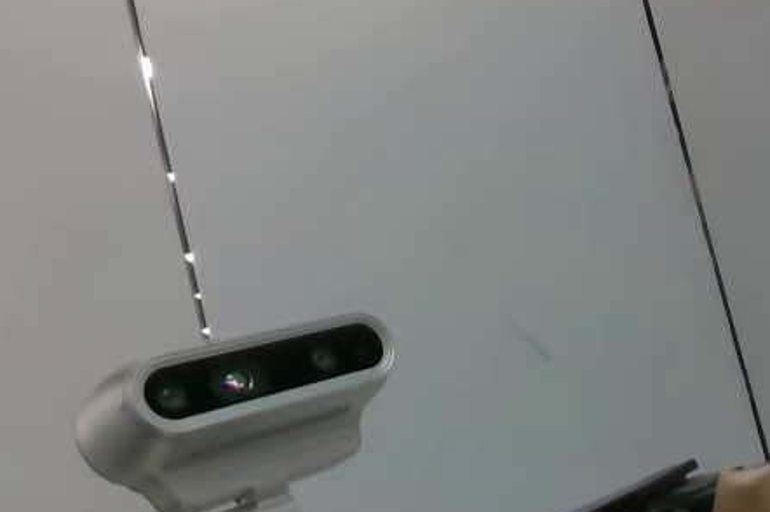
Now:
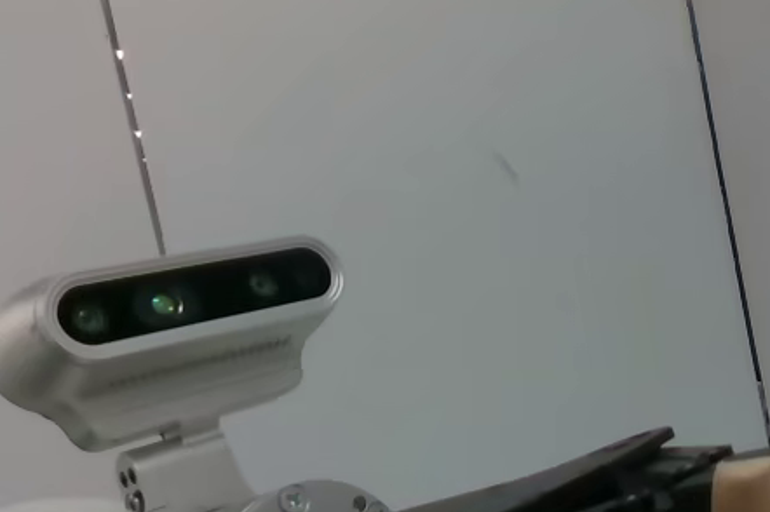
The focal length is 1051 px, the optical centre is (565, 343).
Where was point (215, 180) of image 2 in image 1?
hidden
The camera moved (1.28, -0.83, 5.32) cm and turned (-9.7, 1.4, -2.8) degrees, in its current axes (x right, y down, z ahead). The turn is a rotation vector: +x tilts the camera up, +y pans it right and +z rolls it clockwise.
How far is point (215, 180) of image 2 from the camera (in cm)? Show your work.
Same point in image 1: hidden, so can't triangulate
Depth ≈ 69.8 cm
